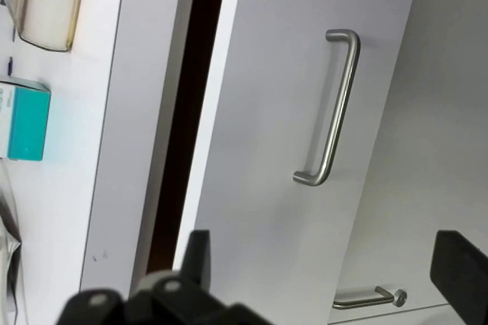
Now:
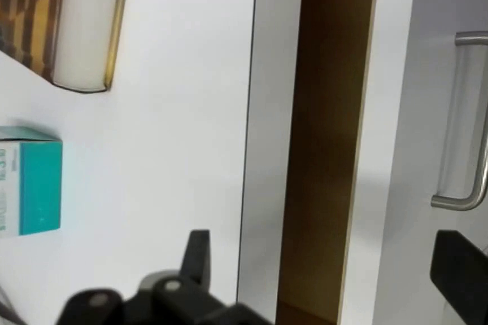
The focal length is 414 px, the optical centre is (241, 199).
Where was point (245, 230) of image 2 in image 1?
[105, 157]
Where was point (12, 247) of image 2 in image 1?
[24, 178]
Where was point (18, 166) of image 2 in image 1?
[12, 104]
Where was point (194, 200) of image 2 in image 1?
[87, 133]
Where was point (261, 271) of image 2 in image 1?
[121, 196]
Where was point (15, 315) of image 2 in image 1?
[18, 233]
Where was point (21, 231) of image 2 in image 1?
[9, 154]
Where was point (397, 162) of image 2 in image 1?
[223, 122]
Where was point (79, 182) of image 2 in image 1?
[53, 123]
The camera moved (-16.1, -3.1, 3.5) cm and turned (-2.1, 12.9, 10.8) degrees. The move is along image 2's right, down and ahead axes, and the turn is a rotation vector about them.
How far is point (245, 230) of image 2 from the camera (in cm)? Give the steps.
Same point in image 1: (105, 157)
Lens distortion: small
Corrected for the turn = (105, 157) rotated by (2.1, -12.9, -10.8) degrees = (-17, 175)
Disparity in x = -17 − 245 = -262 px
Pixels from centre = -17 − 241 = -258 px
Depth = (focal length × move right − pixels from centre × move ahead) / disparity = (414 × (-16.1) − (-258) × 3.5) / (-262) = (-6665.4 − (-903)) / (-262) = -5762.4 / (-262) = 22.0 cm
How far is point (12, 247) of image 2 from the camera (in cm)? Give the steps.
Same point in image 1: (24, 178)
Lens distortion: small
Corrected for the turn = (24, 178) rotated by (2.1, -12.9, -10.8) degrees = (-115, 216)
Disparity in x = -115 − 12 = -127 px
Pixels from centre = -115 − 241 = -356 px
Depth = (focal length × move right − pixels from centre × move ahead) / disparity = (414 × (-16.1) − (-356) × 3.5) / (-127) = (-6665.4 − (-1246)) / (-127) = -5419.4 / (-127) = 42.7 cm
